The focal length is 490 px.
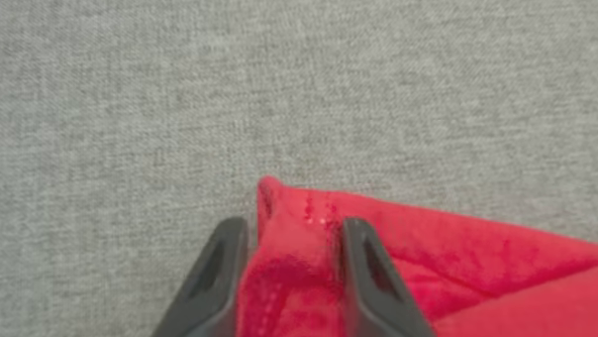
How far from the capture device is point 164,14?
126mm

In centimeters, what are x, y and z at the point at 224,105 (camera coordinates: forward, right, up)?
(11.6, -1.8, 1.5)

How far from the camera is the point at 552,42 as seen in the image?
0.126 m

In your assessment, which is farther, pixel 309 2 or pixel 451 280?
pixel 309 2

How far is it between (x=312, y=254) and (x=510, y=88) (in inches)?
2.53

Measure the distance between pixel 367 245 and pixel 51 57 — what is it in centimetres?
9.0

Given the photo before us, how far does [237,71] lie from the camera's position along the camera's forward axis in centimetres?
12.0

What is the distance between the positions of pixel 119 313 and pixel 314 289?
1.60 inches

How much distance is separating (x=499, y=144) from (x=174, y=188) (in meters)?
0.075

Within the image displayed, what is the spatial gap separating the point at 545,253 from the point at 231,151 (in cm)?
7.2

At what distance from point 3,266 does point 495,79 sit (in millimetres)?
121

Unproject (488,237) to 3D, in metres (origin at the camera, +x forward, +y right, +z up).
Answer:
(0.104, 0.041, -0.015)

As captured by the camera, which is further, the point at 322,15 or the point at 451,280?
the point at 322,15

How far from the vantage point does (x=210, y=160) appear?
11.0cm

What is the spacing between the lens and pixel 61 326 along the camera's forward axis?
3.71 inches

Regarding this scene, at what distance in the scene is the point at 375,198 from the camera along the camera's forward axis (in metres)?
0.108

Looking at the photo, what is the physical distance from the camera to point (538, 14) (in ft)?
0.426

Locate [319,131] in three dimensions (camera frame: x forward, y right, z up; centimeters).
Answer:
(11.4, 0.5, 0.9)

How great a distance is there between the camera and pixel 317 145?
0.112 meters

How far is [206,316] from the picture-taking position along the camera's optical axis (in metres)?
0.077

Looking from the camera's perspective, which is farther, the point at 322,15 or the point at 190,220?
the point at 322,15
